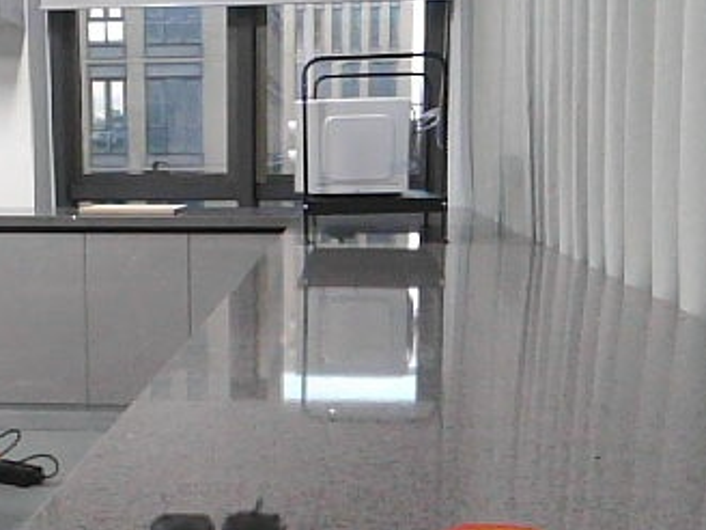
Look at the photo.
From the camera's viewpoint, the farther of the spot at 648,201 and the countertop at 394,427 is the spot at 648,201.
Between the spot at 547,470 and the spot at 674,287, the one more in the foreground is the spot at 547,470.
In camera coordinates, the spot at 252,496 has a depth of 68.4 centimetres.
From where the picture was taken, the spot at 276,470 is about 74.4 centimetres away.
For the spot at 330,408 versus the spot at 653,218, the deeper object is the spot at 653,218.
